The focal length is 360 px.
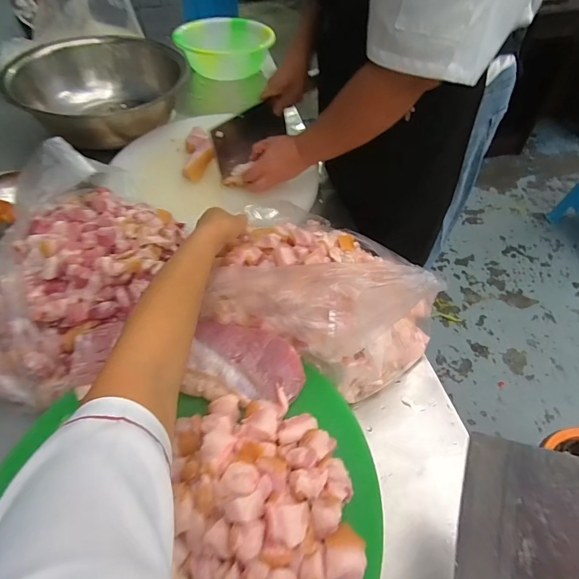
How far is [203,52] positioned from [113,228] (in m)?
0.815

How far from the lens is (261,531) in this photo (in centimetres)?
30.7

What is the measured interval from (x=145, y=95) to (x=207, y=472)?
1.000 m

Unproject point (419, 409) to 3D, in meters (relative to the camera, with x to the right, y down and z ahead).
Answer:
(0.163, 0.151, 0.448)

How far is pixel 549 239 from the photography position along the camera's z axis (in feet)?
5.059

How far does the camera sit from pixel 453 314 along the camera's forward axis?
51.58 inches

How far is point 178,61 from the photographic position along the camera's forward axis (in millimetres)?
926

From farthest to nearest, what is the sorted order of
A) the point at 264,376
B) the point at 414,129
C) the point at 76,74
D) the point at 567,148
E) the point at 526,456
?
the point at 567,148 > the point at 76,74 > the point at 414,129 > the point at 264,376 > the point at 526,456

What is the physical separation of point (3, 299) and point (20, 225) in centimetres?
13.3

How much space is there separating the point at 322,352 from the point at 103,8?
115.7 centimetres

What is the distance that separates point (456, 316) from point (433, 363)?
0.760 feet

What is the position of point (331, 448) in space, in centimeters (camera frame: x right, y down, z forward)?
(4.3, 16.3, 36.8)

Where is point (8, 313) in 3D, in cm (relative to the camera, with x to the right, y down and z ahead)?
(-35.4, 3.0, 46.5)

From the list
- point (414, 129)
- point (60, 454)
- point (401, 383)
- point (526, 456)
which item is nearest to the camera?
point (60, 454)

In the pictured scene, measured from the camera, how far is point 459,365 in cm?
118.2

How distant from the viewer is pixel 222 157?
2.189 ft

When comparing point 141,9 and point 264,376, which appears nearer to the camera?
point 264,376

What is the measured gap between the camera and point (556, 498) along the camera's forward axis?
0.249 metres

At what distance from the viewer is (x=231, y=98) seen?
108.1cm

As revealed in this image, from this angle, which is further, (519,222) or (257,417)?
(519,222)

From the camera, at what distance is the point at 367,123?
54.6 centimetres

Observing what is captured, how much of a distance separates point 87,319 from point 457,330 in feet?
3.854
